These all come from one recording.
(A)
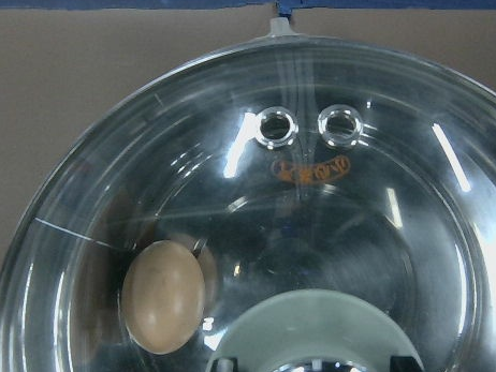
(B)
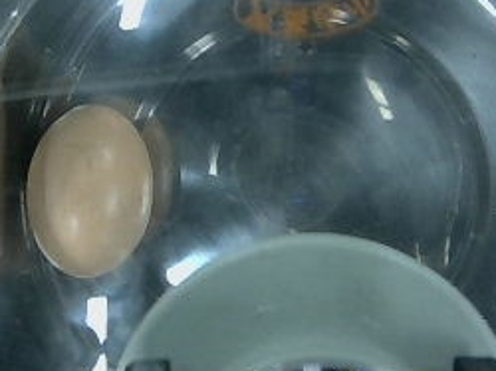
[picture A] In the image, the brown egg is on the left.
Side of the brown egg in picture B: left.
